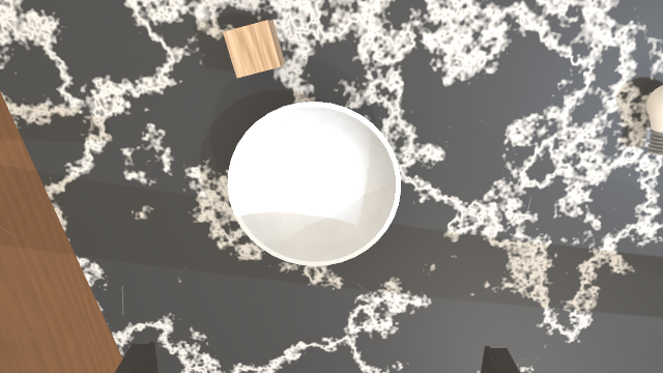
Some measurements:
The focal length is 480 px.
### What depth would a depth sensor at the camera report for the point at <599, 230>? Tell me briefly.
About 32.5 centimeters from the camera.

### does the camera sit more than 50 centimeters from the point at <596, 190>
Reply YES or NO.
NO

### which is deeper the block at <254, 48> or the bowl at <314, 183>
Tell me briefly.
the bowl

